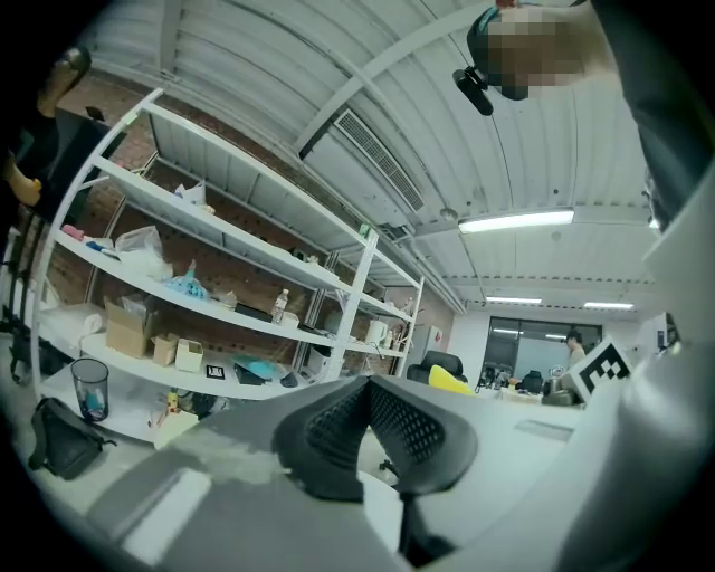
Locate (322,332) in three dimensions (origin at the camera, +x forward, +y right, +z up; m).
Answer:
(1.420, -0.338, -0.375)

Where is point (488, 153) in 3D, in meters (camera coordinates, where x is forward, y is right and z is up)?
(1.021, 1.115, 1.190)

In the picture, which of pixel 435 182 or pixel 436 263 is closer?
pixel 435 182

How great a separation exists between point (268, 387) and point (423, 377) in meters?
1.112

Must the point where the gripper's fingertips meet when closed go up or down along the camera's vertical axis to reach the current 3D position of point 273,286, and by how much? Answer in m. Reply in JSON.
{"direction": "up", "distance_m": 0.078}

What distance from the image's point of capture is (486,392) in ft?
10.461

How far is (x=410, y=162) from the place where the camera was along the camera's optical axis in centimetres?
142.8

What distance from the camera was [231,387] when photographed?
724mm

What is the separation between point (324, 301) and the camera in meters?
1.754

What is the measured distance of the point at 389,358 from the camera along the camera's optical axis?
2.549m

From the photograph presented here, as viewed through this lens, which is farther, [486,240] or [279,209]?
[486,240]

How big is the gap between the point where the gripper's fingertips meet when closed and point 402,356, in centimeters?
181.8

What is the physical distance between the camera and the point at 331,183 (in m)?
1.630

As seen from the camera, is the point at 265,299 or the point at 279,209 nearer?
the point at 279,209

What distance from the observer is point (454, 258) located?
2.780 m

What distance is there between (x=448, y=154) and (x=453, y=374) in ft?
6.243

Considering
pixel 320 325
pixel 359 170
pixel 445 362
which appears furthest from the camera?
pixel 320 325

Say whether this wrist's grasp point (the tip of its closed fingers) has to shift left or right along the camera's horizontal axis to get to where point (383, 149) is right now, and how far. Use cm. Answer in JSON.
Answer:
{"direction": "right", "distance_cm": 18.5}

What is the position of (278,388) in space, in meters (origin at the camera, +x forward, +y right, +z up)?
(0.948, -0.539, -0.648)

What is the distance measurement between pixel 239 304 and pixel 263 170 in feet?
2.546

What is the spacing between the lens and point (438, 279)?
3.062 m

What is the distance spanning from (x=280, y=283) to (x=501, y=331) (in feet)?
17.073

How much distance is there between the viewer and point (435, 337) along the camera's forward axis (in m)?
2.442

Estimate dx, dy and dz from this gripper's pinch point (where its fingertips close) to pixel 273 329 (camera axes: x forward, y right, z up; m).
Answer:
(0.760, -0.501, -0.169)

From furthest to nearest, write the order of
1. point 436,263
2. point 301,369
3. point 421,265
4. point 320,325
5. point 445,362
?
point 436,263
point 421,265
point 320,325
point 301,369
point 445,362

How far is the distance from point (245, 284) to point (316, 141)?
1.455 metres

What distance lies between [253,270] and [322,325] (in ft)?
2.832
